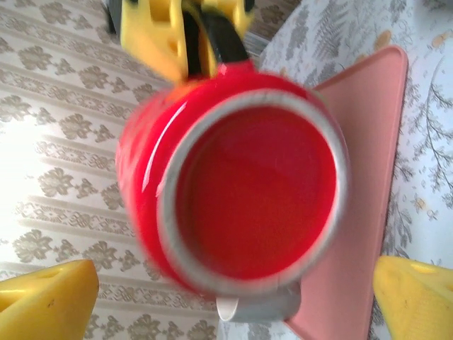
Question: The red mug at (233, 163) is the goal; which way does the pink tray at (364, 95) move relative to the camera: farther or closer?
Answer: closer

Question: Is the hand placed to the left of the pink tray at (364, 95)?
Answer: yep

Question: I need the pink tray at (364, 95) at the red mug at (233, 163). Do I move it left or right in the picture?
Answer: left

